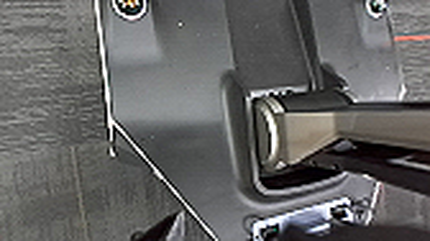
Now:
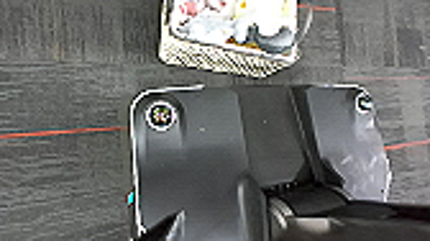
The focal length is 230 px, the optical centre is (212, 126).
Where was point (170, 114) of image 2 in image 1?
[140, 1]
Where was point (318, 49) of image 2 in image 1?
out of view
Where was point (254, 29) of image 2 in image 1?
out of view
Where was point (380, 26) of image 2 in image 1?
out of view
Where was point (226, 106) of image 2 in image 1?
out of view
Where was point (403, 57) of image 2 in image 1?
out of view
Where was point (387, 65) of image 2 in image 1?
out of view
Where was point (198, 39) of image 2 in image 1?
out of view
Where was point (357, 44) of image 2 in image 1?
out of view
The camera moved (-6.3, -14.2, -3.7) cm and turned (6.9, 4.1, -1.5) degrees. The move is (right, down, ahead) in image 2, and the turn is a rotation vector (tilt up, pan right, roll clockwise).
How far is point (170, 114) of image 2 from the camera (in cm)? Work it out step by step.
Same point in image 1: (140, 1)
Lens distortion: small
With the camera's turn undone = (140, 1) rotated by (-6.9, -4.1, 1.5) degrees = (129, 30)
Parallax in y = 30 - 114 = -84 px
Pixels from centre = 30 - 126 = -96 px
Depth = (focal length * move down - pixels from centre * move ahead) / parallax = (230 * (-14.2) - (-96) * (-3.7)) / (-84) = (-3266 - 355.2) / (-84) = -3621.2 / (-84) = 43.1 cm
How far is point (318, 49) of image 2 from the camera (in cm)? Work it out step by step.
Same point in image 1: out of view, so can't triangulate
Estimated depth ~ 94.6 cm
